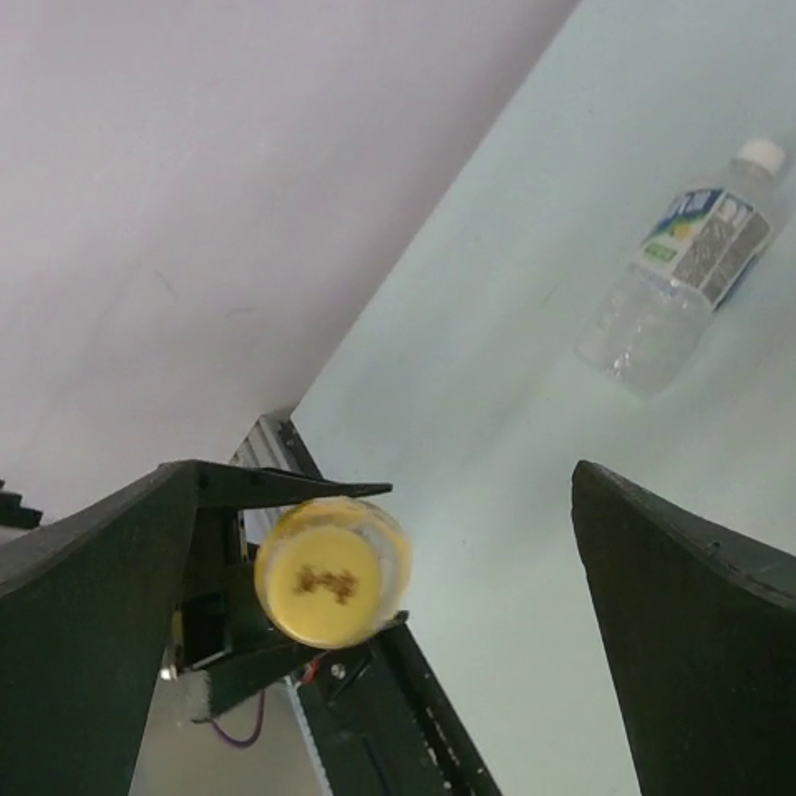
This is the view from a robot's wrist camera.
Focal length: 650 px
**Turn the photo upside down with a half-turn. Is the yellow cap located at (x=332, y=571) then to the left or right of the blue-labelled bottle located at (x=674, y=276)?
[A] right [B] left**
[A]

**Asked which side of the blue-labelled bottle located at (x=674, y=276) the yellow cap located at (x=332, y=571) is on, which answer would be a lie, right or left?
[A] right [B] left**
[A]

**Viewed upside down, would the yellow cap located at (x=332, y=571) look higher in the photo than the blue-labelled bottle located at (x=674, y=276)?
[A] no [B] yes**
[B]

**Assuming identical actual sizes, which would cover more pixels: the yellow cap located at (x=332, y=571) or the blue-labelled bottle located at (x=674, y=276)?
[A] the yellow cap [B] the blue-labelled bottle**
[A]

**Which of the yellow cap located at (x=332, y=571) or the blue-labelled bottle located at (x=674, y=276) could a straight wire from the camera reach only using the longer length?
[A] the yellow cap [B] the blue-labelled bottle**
[B]

